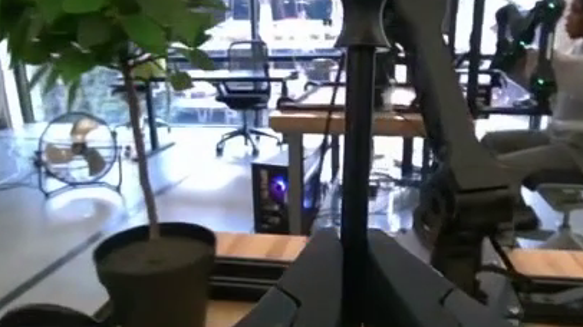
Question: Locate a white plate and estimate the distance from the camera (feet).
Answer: no white plate in this image

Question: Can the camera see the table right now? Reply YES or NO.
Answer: YES

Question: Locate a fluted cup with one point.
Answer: can't see any fluted cup

